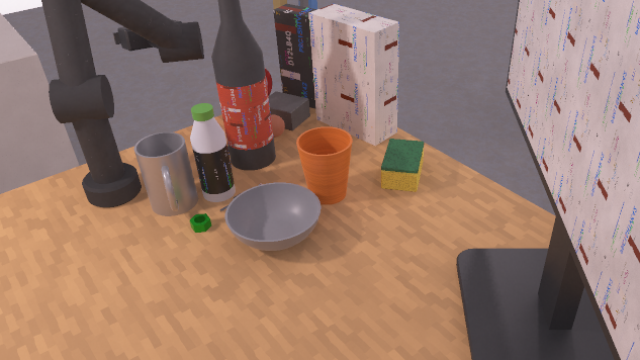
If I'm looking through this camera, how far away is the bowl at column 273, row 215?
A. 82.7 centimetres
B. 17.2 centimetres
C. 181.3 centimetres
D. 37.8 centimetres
A. 82.7 centimetres
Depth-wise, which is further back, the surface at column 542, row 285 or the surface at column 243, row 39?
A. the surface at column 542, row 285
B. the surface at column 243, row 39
B. the surface at column 243, row 39
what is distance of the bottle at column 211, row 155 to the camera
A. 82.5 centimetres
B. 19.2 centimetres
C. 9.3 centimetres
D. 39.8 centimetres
A. 82.5 centimetres
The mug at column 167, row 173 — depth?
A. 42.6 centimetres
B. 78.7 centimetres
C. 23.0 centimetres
B. 78.7 centimetres
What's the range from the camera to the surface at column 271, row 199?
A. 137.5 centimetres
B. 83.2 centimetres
B. 83.2 centimetres
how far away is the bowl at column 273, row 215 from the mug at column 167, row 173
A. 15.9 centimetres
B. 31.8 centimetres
A. 15.9 centimetres
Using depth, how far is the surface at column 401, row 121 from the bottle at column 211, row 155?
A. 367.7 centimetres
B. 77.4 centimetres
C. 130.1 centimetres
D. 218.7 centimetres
D. 218.7 centimetres
